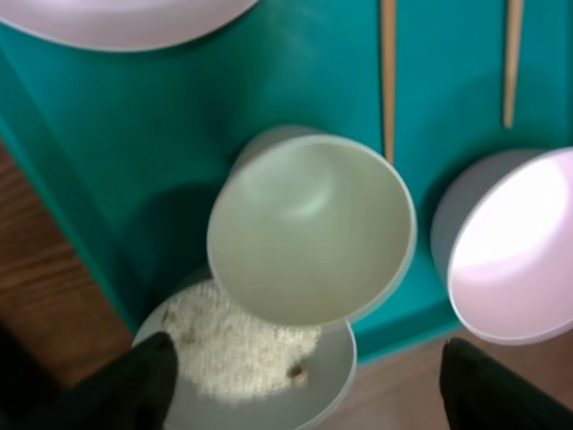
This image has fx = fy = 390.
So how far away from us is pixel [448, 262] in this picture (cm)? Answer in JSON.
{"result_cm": 19.8}
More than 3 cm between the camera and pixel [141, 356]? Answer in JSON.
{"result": true}
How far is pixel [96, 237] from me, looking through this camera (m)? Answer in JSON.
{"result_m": 0.216}
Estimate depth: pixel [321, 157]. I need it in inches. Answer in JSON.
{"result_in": 7.6}
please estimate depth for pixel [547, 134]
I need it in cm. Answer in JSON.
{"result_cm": 22.5}
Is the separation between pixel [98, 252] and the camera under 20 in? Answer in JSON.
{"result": true}
